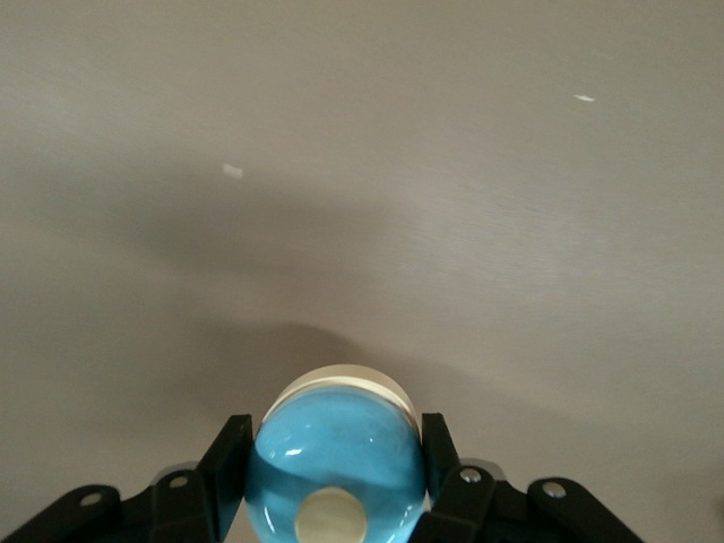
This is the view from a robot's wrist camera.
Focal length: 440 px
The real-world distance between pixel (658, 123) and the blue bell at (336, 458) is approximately 20 cm.
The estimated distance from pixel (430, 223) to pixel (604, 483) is 16 cm.
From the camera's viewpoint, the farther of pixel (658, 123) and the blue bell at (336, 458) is pixel (658, 123).
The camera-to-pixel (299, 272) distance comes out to 21 cm.
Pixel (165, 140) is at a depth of 20 cm.
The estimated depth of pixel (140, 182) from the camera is 20 cm.
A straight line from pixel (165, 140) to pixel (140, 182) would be 2 cm long.
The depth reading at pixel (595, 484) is 22 cm.
